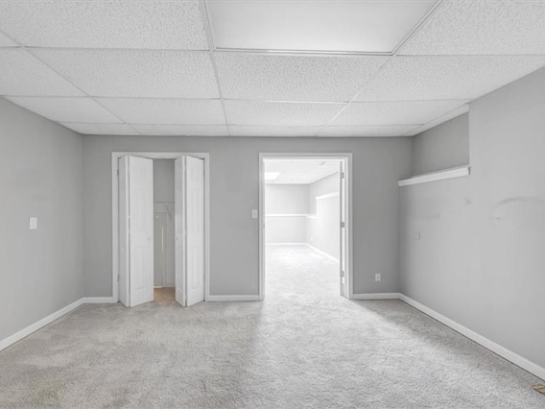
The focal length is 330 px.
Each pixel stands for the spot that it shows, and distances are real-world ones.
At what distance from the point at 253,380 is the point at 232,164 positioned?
110 inches

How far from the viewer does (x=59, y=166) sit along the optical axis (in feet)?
12.4

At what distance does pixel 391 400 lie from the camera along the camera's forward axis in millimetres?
2165

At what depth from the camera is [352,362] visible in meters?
2.69

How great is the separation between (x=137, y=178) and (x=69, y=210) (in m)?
0.89

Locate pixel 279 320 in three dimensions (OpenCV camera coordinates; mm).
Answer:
(79, 1294, 3670)

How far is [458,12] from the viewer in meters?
1.70

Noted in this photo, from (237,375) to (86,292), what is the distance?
286cm

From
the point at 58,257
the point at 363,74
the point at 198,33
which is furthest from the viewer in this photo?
the point at 58,257

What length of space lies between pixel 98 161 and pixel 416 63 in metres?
3.90

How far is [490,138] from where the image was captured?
114 inches

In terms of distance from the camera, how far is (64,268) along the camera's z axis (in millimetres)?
3863

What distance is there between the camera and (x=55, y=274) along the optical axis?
3669 mm

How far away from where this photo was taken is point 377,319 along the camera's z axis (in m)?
3.72

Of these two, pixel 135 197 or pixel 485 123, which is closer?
pixel 485 123

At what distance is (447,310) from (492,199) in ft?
4.39

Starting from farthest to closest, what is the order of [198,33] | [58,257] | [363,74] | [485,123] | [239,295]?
[239,295] > [58,257] > [485,123] > [363,74] > [198,33]

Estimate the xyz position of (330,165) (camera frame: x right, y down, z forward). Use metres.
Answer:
(1.30, -0.87, 7.39)

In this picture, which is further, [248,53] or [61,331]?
[61,331]

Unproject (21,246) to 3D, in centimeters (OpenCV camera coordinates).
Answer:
(-242, 40, 311)

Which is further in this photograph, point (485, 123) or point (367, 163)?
point (367, 163)

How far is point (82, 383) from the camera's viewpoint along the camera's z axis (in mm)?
2329

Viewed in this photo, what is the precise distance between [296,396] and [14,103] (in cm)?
347
